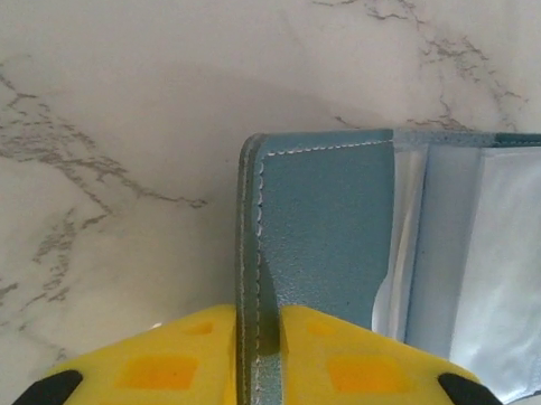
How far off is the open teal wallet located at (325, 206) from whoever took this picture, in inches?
4.2 inches
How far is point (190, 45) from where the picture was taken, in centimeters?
8.8 centimeters
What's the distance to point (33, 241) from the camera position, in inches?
3.1 inches
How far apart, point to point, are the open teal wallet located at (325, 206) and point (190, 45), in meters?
0.048 meters
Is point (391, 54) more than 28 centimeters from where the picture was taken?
no
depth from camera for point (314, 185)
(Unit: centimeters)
10.2 centimeters
